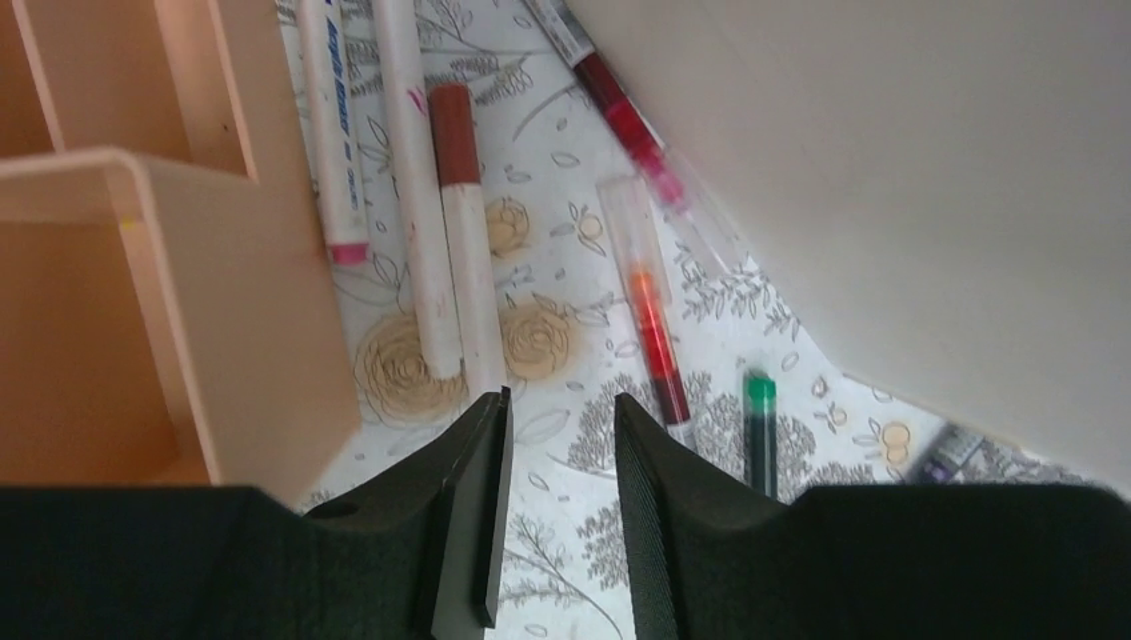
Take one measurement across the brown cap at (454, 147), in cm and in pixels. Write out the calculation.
True size ≈ 3.0 cm
Opposite edges: (447, 84), (459, 183)
Apparent size = √((459 - 447)² + (183 - 84)²) = 100 px
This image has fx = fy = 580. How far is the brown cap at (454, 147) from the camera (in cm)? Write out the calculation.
Depth = focal length × true size / apparent size = 580 × 3.0 / 100 = 17.4 cm
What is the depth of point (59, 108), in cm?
11.9
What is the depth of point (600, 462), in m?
0.21
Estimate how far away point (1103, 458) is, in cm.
10.5
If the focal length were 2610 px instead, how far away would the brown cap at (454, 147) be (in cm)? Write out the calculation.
Depth = focal length × true size / apparent size = 2610 × 3.0 / 100 = 78.3 cm
